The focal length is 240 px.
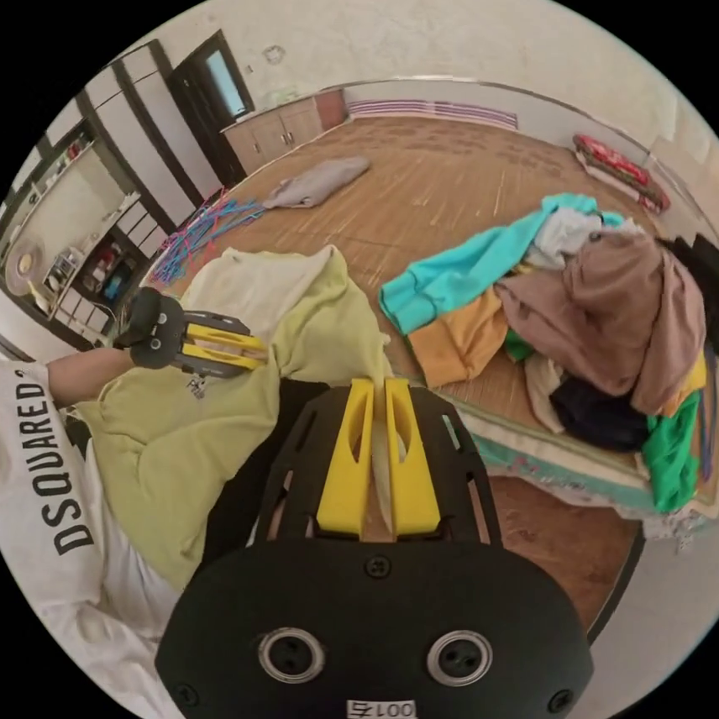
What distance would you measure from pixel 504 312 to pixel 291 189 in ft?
2.749

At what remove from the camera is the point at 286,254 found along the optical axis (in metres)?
0.543

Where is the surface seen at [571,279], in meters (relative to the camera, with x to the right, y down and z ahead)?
(0.347, -0.143, 0.284)

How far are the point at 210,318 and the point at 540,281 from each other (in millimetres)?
554

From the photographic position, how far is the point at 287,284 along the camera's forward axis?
48.7cm

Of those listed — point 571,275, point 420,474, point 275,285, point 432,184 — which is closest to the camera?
point 420,474

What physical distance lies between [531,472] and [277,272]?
0.663 metres

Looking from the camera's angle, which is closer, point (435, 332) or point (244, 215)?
point (435, 332)

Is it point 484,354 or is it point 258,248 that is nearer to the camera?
point 484,354

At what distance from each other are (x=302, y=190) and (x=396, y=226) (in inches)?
16.00

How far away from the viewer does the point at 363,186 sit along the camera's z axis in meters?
0.726

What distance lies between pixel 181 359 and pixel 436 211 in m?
0.703

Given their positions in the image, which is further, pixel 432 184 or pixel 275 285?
pixel 432 184

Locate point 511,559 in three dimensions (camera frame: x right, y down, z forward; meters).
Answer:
(0.037, 0.048, 0.036)

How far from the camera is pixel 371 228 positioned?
58.9 centimetres

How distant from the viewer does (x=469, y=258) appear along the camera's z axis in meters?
0.449

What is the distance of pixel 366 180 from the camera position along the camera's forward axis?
2.472 feet

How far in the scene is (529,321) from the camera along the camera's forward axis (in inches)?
12.36

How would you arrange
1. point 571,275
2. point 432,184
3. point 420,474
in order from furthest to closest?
1. point 432,184
2. point 571,275
3. point 420,474

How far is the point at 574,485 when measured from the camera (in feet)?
0.940

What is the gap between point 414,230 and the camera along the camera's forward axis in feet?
1.831

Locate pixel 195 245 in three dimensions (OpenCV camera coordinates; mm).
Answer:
(-661, -467, 774)

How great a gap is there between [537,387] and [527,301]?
0.465 feet
